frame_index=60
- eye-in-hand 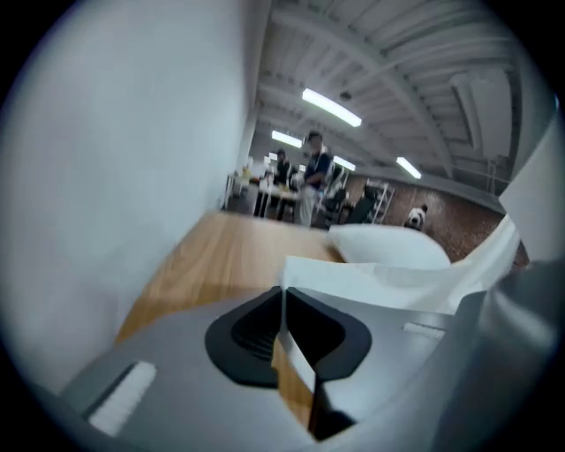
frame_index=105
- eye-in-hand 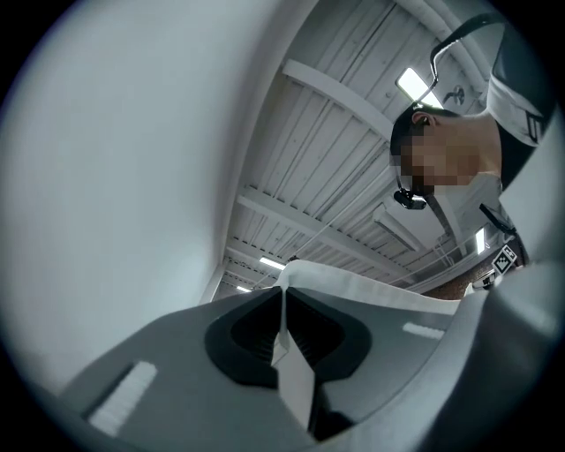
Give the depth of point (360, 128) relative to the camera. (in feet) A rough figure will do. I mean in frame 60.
The distance between the lens and point (360, 128) is 9 ft.
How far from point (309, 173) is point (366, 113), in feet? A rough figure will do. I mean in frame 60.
The segment joining point (366, 113) and point (309, 173) has a length of 8 ft.
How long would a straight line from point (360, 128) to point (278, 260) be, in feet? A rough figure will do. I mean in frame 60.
Between point (360, 128) and point (278, 260), the distance is 14 ft.
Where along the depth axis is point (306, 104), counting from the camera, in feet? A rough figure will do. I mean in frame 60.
The estimated depth of point (306, 104) from the camera is 9 ft.
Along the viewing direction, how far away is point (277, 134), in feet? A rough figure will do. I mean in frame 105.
The range from the camera to point (277, 134) is 5 ft.
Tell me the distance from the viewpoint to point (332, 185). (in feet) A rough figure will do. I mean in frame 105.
Point (332, 185) lies at roughly 6 ft from the camera.
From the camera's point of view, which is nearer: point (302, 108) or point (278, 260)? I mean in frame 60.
Between point (302, 108) and point (278, 260), the lens is nearest to point (278, 260).
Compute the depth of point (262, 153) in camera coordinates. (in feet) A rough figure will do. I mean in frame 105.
The camera depth at point (262, 153) is 6 ft.
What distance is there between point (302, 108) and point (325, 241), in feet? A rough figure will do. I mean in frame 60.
In the real scene, point (302, 108) and point (325, 241) are separated by 14 ft, point to point.
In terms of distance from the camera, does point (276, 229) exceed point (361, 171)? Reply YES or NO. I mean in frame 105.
YES
